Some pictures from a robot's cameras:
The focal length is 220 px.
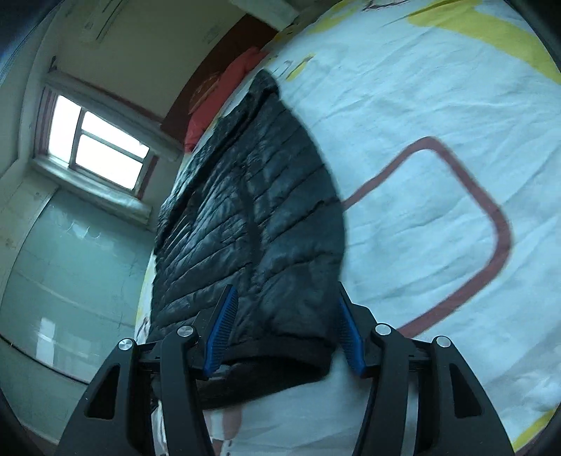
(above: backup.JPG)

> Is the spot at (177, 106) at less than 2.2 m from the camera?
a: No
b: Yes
b
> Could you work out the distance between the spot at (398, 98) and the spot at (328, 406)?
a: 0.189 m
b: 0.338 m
a
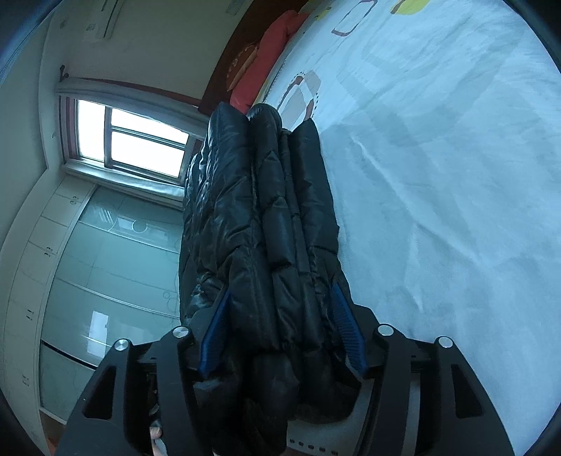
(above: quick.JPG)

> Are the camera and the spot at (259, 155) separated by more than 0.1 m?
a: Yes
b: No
a
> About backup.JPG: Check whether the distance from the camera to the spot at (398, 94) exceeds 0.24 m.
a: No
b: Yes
a
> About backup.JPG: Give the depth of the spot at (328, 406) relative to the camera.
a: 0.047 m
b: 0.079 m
b
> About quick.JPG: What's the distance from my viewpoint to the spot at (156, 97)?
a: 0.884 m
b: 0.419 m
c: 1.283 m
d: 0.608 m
c
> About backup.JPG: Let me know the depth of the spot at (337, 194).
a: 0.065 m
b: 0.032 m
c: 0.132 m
c
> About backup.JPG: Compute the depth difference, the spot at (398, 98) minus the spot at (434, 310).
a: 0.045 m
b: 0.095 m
a
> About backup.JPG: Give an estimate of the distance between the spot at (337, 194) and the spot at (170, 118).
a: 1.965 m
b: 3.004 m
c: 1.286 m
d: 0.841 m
a
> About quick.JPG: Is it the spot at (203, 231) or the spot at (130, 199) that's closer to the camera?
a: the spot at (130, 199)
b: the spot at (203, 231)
b
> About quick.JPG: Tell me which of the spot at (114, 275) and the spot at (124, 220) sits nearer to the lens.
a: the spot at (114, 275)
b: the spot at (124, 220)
a
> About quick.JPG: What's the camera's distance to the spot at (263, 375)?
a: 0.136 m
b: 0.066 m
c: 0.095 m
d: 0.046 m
c
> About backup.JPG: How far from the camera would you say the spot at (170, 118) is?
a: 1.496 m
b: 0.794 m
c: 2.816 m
a
